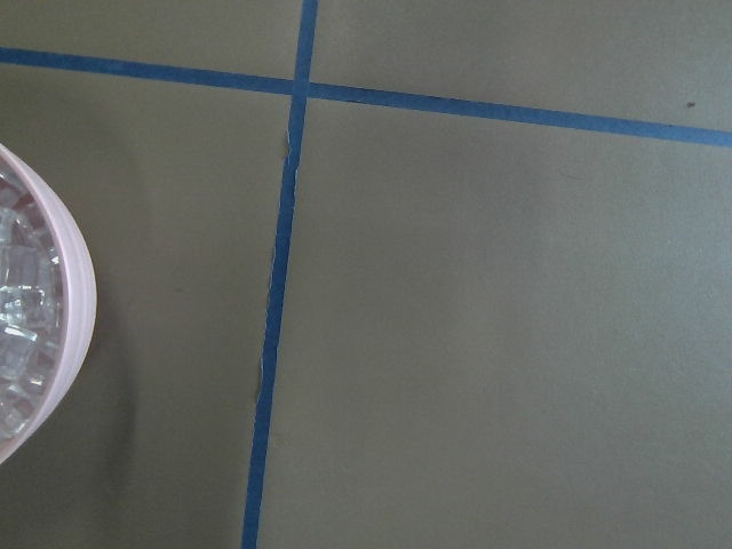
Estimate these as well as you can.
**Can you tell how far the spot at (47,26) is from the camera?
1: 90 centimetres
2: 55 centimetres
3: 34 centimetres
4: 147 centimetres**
3: 34 centimetres

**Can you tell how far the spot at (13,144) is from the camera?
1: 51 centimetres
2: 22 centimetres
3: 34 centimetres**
3: 34 centimetres

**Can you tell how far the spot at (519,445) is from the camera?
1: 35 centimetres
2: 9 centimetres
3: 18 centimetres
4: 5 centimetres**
1: 35 centimetres

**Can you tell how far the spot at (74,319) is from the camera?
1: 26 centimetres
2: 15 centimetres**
1: 26 centimetres

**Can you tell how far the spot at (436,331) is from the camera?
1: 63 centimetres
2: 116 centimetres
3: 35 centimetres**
3: 35 centimetres

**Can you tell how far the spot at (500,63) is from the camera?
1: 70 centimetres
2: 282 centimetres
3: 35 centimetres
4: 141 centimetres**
3: 35 centimetres

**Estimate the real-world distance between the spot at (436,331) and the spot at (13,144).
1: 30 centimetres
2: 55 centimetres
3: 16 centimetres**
1: 30 centimetres

